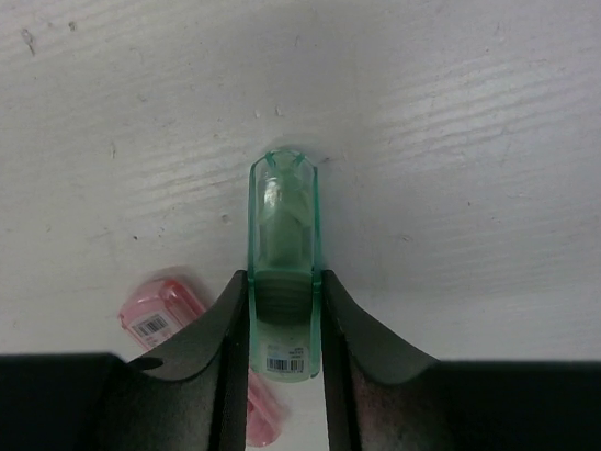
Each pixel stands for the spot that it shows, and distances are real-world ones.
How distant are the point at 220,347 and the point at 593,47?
0.400 feet

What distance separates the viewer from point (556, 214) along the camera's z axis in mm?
136

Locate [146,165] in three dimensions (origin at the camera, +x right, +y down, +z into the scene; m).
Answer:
(-0.050, -0.020, 0.139)

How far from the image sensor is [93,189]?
144 mm

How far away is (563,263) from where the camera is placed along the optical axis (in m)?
0.144

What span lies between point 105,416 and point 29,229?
0.145m

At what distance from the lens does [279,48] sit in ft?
0.395

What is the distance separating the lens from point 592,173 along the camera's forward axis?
5.11 inches

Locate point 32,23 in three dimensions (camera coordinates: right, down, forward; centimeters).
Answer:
(-7.8, -5.9, 12.2)

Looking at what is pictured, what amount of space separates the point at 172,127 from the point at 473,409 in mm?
120

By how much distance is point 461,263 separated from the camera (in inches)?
5.76

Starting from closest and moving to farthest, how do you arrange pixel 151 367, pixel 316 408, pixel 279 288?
pixel 151 367 → pixel 279 288 → pixel 316 408

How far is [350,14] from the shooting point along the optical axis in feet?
0.379

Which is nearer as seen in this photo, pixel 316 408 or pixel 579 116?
pixel 579 116

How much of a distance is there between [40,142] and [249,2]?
82 millimetres

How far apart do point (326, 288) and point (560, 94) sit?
86mm

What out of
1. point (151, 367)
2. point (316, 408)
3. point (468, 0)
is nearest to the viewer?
point (151, 367)

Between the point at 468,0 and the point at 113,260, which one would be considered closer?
the point at 468,0

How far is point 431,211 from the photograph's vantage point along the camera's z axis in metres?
0.139

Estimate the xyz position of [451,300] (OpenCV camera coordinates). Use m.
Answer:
(0.053, 0.026, 0.153)

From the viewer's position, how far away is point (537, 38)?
11.5 centimetres

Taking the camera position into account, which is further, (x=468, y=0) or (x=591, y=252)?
(x=591, y=252)

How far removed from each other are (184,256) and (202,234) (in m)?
0.012
